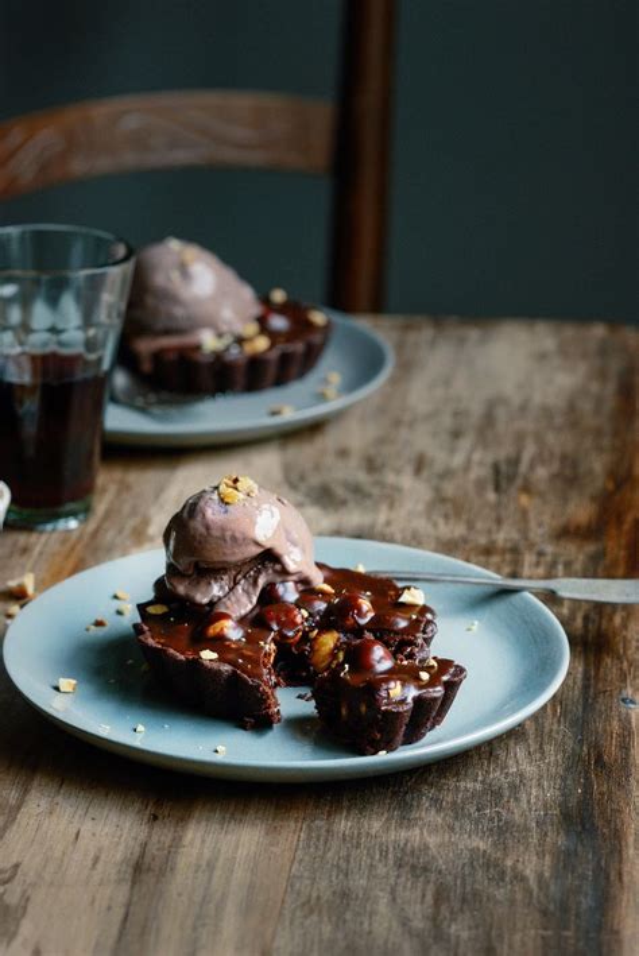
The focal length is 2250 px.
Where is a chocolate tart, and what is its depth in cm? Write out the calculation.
Location: (277, 641)
Endpoints: (150, 662), (433, 611)
Size in pixels = sqrt((433 - 150)^2 + (662 - 611)^2) = 288 px
Physical size ≈ 10.7 cm
Distance from the camera = focal length * physical size / size in pixels = 2250 * 10.7 / 288 = 83.6 cm
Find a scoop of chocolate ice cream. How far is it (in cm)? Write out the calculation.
Location: (236, 546)
Endpoints: (166, 556), (310, 535)
Size in pixels = sqrt((310 - 166)^2 + (556 - 535)^2) = 146 px
Physical size ≈ 5.5 cm
Distance from the camera = focal length * physical size / size in pixels = 2250 * 5.5 / 146 = 84.8 cm
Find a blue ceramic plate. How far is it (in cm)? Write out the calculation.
Location: (256, 406)
Endpoints: (108, 438), (391, 357)
Size in pixels = sqrt((391 - 108)^2 + (438 - 357)^2) = 294 px
Physical size ≈ 15.1 cm
Distance from the camera = focal length * physical size / size in pixels = 2250 * 15.1 / 294 = 115.6 cm
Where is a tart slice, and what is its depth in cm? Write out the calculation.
Location: (384, 697)
Endpoints: (316, 704), (459, 688)
Size in pixels = sqrt((459 - 316)^2 + (704 - 688)^2) = 144 px
Physical size ≈ 5.1 cm
Distance from the camera = focal length * physical size / size in pixels = 2250 * 5.1 / 144 = 79.7 cm
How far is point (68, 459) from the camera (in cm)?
102.6
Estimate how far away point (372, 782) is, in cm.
80.5
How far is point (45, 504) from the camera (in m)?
1.025
